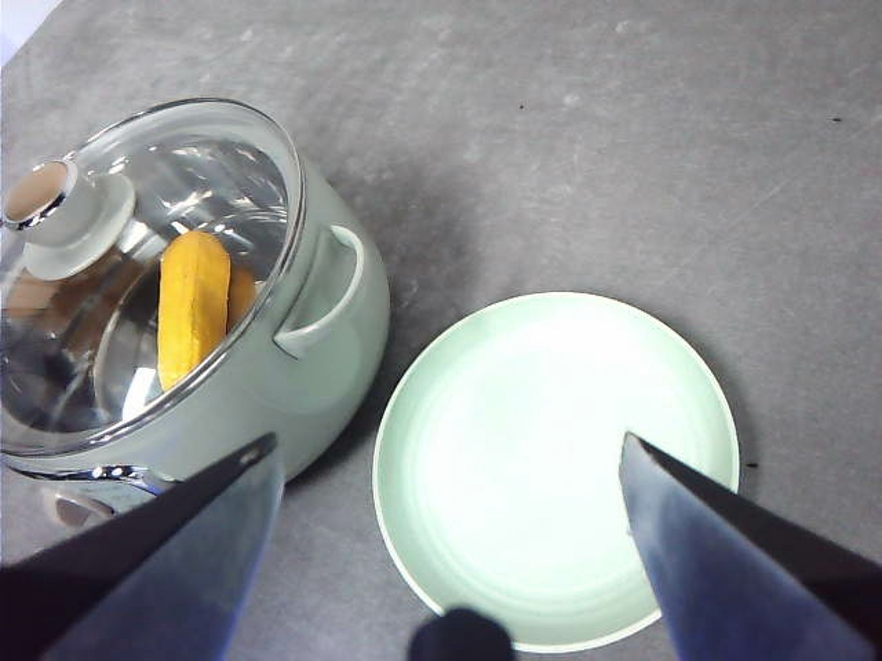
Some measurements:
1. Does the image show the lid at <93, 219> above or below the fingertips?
above
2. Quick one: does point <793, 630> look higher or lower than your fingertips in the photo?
lower
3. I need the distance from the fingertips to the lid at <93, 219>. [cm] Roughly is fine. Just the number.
28
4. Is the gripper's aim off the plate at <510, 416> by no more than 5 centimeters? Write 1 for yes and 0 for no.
0
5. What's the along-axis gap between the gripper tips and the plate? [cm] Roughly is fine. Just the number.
22
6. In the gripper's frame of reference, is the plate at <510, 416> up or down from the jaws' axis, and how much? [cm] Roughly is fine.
12 down
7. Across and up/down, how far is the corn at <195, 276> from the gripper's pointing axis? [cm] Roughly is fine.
17 to the left / 4 down
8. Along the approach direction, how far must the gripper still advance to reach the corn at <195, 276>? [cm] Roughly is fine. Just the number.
28
